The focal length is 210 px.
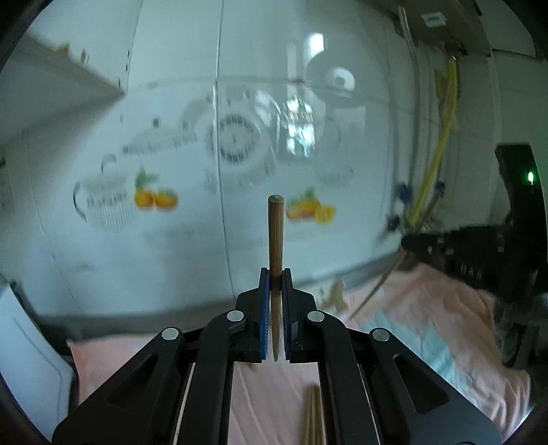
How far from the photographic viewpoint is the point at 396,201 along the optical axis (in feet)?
1.419

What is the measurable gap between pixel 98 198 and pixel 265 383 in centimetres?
40.8

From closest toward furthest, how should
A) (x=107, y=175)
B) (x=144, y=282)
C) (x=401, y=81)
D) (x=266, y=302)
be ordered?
(x=266, y=302)
(x=107, y=175)
(x=144, y=282)
(x=401, y=81)

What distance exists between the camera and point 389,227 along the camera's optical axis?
456 mm

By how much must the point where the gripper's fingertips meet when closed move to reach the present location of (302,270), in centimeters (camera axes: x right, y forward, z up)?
(5.3, 26.8, -6.0)

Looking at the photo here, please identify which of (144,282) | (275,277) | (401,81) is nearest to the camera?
(275,277)

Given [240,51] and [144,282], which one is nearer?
[240,51]

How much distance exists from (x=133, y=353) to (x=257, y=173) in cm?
40.8

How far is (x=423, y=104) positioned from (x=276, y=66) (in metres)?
0.392

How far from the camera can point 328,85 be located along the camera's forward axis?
0.916 feet

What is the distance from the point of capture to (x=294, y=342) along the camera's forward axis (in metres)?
0.069

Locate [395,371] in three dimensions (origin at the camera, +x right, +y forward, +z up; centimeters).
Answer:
(3.8, 4.6, -4.7)

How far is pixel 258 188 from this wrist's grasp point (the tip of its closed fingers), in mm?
195

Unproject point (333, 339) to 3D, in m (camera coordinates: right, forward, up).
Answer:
(0.021, 0.066, -0.042)

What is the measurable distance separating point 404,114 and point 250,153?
352 millimetres

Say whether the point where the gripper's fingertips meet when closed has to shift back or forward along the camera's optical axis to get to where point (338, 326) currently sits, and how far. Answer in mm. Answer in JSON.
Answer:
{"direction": "back", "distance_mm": 58}

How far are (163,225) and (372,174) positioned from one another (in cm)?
37.7

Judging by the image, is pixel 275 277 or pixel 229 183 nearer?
pixel 275 277

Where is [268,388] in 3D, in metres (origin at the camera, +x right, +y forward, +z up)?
(-0.014, 0.291, -0.300)

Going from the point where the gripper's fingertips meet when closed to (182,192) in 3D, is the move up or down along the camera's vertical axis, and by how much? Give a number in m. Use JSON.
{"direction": "up", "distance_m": 0.074}

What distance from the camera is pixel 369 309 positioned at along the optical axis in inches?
18.28

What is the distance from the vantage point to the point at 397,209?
444 millimetres

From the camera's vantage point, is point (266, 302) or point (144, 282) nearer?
point (266, 302)

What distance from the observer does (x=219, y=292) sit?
1.142 feet

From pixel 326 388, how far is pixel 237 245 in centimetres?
28.8

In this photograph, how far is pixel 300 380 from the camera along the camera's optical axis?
1.007ft

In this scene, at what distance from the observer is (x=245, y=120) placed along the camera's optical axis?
0.260 m
